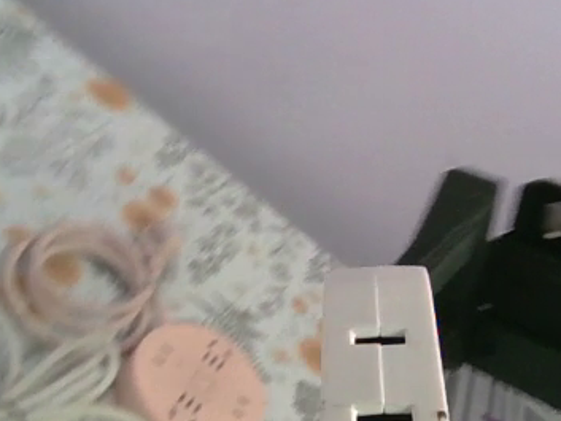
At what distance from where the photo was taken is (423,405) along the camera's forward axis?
8.5 cm

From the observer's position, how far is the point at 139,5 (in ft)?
2.54

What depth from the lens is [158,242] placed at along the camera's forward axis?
22.56 inches

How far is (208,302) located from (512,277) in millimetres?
406

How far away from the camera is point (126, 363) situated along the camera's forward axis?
48.0 cm

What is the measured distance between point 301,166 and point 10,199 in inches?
12.69

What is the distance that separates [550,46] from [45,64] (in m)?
0.49

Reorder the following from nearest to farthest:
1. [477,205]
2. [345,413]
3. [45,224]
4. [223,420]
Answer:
[345,413]
[477,205]
[223,420]
[45,224]

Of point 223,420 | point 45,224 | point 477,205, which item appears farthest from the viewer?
point 45,224

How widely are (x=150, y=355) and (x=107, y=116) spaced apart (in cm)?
30.0

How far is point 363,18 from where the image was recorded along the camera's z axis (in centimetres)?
69.7

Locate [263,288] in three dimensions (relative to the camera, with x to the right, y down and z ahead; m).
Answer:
(-0.014, 0.073, 0.649)

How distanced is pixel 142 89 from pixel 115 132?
0.14 meters

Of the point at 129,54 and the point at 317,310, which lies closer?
the point at 317,310

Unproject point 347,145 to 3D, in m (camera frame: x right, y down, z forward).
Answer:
(0.075, -0.071, 0.755)

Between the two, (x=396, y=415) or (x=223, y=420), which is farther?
(x=223, y=420)

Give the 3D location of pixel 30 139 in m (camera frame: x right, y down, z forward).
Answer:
(-0.209, -0.060, 0.620)

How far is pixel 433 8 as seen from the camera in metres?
0.67

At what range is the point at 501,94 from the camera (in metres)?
0.68

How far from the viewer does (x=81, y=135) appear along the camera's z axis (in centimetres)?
66.2

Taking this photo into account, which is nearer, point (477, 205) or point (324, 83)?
point (477, 205)

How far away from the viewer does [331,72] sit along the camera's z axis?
730 millimetres

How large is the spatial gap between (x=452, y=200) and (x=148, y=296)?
37.4 centimetres
